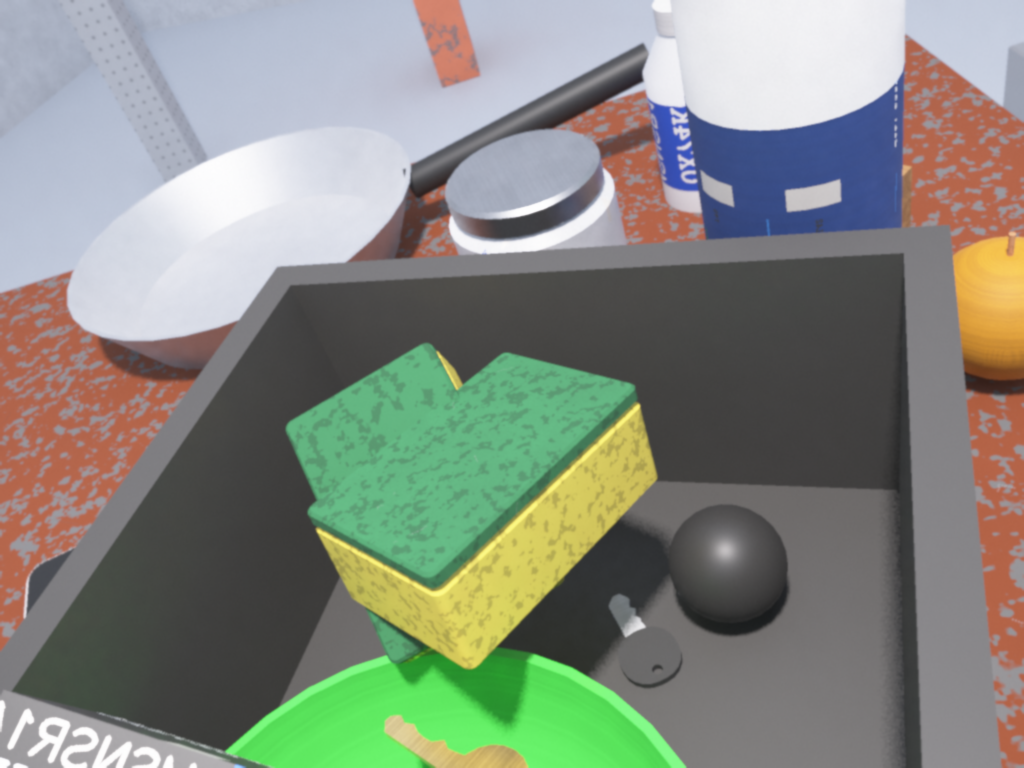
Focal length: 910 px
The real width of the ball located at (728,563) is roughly 1.6 in.
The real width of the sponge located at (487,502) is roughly 2.7 in.
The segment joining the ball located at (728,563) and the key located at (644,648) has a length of 2.0 in.
